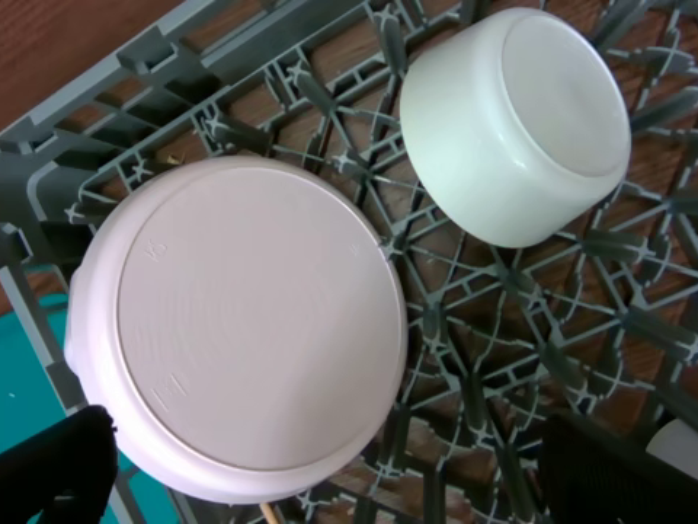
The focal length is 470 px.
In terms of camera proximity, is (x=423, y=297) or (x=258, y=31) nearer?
(x=258, y=31)

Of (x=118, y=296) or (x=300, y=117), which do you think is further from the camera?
(x=300, y=117)

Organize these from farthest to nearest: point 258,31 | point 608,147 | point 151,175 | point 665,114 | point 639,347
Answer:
point 151,175, point 639,347, point 258,31, point 665,114, point 608,147

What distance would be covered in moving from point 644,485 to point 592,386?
0.267 meters

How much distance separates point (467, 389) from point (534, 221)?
0.443 feet

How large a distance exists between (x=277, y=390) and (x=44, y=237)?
0.692 ft

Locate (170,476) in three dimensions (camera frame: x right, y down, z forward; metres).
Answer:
(-0.077, 0.093, 0.201)

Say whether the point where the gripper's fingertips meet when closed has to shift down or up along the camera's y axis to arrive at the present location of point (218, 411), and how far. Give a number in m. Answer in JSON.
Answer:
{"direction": "down", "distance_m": 0.032}

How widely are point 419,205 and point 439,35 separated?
111 millimetres

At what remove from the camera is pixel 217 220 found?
0.231 m

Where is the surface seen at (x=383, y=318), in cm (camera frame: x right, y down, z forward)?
(1.9, 3.2, 27.0)

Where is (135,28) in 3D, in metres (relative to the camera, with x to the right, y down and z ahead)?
(-0.166, -0.181, 0.355)

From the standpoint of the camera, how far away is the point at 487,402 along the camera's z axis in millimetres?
325

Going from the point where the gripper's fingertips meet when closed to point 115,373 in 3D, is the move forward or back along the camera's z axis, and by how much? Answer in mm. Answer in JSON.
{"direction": "forward", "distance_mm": 95}

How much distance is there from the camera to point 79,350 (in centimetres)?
19.9

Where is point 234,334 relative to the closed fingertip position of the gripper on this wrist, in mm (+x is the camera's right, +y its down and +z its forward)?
(-49, 0, 127)

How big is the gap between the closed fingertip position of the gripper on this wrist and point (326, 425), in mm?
147

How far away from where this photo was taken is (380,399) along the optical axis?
0.255 meters

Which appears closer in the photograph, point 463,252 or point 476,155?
point 476,155

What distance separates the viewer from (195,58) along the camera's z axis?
0.278 metres

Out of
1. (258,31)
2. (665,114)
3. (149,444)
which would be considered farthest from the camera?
(258,31)

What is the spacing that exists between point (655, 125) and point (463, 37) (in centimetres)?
12.6

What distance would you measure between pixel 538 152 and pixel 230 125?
0.532 feet

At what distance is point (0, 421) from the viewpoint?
1.329ft

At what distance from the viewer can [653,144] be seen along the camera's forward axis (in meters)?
0.296

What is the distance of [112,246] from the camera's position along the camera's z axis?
0.204 meters

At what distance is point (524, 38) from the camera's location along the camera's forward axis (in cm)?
21.2
